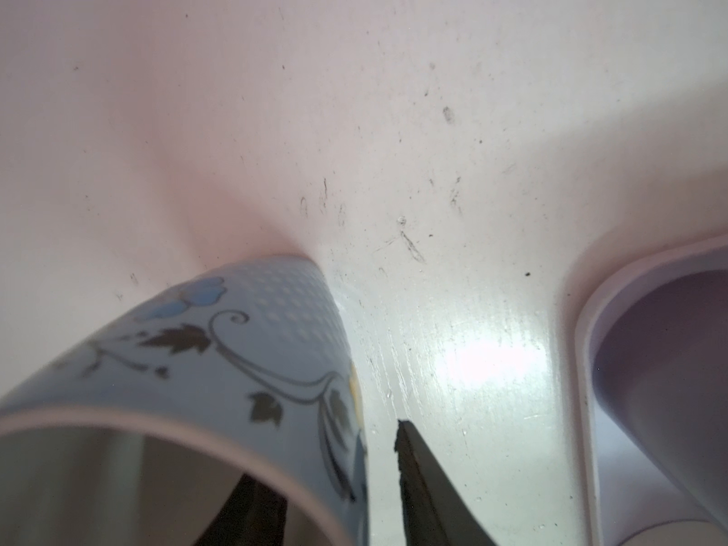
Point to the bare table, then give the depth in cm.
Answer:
[376,118], 12.4 cm

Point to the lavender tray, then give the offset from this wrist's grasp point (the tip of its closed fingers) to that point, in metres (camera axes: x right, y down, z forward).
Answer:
(585, 331), offset (0.110, -0.024, 0.056)

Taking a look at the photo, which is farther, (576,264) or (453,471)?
(453,471)

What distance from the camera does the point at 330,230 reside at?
0.139 m

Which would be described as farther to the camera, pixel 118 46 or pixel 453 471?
pixel 453 471

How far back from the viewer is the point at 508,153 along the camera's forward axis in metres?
0.128

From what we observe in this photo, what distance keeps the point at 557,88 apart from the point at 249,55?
0.392ft

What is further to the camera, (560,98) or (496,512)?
(496,512)

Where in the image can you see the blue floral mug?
[235, 360]

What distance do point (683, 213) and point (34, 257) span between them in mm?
299

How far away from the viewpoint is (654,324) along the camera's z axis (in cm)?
13.6

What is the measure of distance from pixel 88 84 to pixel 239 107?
0.065 metres

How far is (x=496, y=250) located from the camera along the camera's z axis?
0.141m

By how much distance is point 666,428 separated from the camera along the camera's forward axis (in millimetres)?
127

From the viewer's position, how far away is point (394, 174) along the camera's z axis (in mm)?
131

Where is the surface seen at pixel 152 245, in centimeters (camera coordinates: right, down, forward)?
(-10.3, -1.2, 14.2)

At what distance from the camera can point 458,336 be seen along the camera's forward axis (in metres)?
0.157

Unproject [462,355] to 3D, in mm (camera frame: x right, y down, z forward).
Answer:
(50, 39, 160)

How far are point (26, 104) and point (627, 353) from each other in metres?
0.281

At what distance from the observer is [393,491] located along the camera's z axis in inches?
7.55
